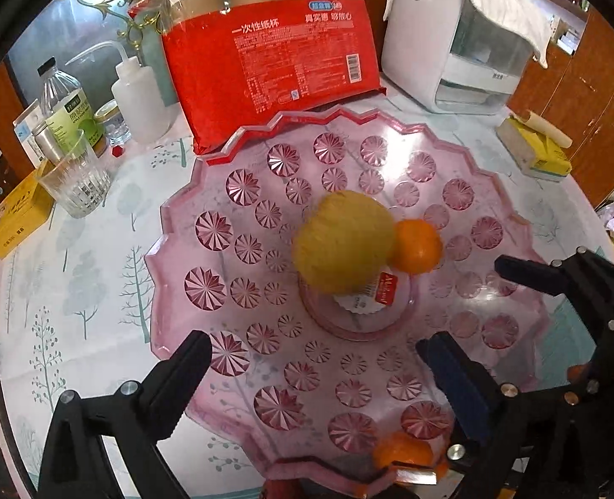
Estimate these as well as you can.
Tell me the distance from the viewpoint to the surface at (526, 370).
approx. 0.102m
Tell me the distance from the viewpoint to the surface at (229, 109).
approx. 0.235m
Tell me the distance from the viewpoint to the surface at (392, 463).
approx. 0.088m
Tell me the distance from the viewpoint to the surface at (308, 277).
approx. 0.164m
